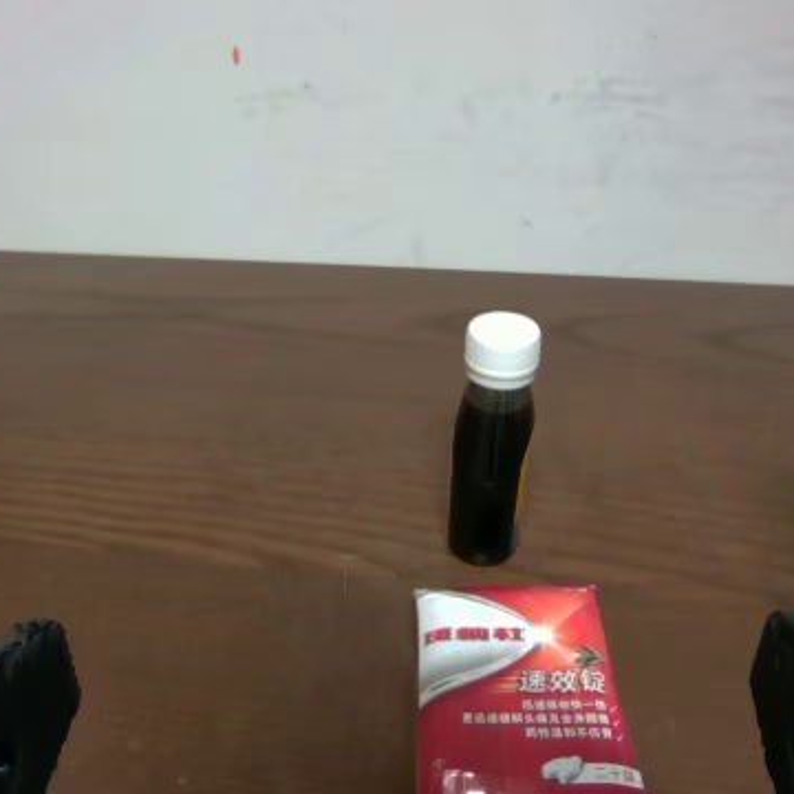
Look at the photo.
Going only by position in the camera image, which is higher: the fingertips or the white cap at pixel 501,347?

the white cap at pixel 501,347

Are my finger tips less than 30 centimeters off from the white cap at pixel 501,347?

yes

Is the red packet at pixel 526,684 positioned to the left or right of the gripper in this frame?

right

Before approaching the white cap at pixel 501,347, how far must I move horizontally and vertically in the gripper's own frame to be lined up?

right 4.0 centimeters and down 3.2 centimeters

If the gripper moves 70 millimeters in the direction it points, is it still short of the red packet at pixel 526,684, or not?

yes

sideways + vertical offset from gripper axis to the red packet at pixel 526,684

right 4.3 centimeters and down 11.7 centimeters

